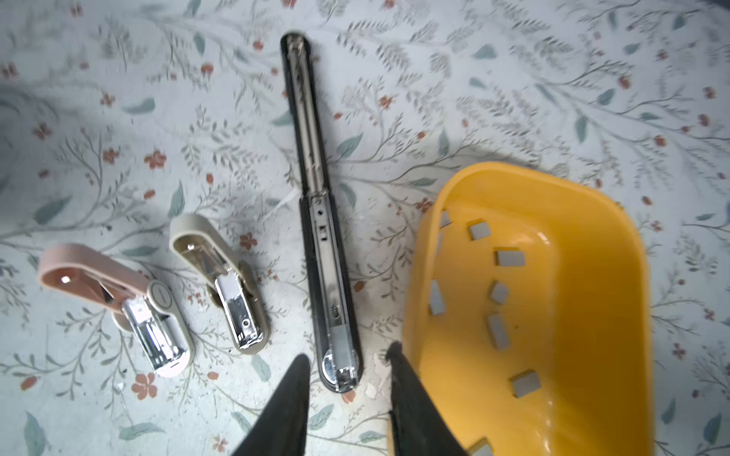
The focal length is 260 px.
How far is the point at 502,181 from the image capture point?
19.7 centimetres

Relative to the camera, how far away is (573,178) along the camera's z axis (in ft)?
0.88

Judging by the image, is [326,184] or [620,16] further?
[620,16]

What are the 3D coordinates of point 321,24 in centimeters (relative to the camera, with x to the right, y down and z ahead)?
(-3.1, -19.3, 26.7)

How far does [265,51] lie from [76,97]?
168 mm

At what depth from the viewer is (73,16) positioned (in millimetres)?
237

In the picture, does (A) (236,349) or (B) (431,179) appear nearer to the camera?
(A) (236,349)

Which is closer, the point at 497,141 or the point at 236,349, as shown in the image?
the point at 236,349

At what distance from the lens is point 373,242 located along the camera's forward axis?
0.759ft

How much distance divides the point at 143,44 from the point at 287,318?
0.895 feet

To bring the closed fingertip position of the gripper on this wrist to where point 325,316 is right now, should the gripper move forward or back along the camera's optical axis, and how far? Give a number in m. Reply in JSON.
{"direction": "forward", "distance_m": 0.092}

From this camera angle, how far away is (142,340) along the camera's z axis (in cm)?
18.3

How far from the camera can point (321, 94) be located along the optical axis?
0.25m

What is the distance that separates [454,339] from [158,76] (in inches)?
13.65

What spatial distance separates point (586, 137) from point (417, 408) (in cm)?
34.7

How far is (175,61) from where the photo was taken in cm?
24.1

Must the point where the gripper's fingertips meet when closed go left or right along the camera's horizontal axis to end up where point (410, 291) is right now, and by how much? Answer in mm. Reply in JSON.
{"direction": "right", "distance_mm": 50}

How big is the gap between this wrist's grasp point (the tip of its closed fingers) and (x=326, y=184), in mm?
141

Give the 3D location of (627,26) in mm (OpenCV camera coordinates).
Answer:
(340, -225, 315)

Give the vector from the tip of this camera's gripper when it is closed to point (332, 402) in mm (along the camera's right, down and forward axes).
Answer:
(-14, 84, 110)

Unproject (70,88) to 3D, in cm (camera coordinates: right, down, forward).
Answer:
(-24.8, -11.1, 22.5)

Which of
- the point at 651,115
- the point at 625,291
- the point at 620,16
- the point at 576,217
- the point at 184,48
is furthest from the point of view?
the point at 620,16

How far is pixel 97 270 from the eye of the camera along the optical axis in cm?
15.0

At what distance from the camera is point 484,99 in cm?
27.3

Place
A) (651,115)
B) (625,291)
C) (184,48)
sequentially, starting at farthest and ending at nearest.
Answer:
(651,115) → (184,48) → (625,291)

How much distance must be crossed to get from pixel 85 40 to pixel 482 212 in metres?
0.40

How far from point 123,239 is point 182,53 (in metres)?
0.17
